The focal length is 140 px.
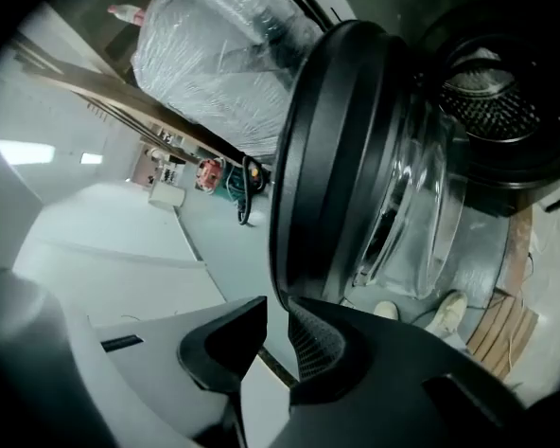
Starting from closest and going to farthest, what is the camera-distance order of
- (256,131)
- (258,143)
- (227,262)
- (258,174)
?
1. (256,131)
2. (258,143)
3. (258,174)
4. (227,262)

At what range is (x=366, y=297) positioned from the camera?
1.896 feet

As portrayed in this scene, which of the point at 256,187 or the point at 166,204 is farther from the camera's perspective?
the point at 166,204

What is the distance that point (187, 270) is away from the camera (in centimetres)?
125.8

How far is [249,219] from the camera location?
119.4cm

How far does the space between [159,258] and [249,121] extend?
4.800 ft

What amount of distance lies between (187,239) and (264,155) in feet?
5.93

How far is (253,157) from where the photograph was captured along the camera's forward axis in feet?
3.11

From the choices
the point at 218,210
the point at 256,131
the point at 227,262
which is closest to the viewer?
the point at 256,131

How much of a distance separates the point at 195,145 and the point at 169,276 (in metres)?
1.25

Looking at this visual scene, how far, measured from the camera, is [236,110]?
1.607 feet

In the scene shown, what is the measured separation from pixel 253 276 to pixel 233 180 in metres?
0.74

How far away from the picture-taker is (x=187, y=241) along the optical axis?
186.8cm

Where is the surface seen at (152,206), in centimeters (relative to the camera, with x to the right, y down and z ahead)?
(-253.6, -36.7, 229.5)

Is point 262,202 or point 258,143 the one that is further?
point 262,202

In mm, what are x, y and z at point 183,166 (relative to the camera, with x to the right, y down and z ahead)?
(-2745, -1658, 3499)

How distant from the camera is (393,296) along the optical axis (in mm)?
503

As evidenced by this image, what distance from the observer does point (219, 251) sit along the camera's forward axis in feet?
4.55

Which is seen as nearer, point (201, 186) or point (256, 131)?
point (256, 131)

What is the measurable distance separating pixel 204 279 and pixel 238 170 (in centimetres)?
108.9

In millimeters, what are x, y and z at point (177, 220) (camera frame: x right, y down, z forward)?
(-1910, -75, 2337)

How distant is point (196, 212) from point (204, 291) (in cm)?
134.1

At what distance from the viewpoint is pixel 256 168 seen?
3.533 feet
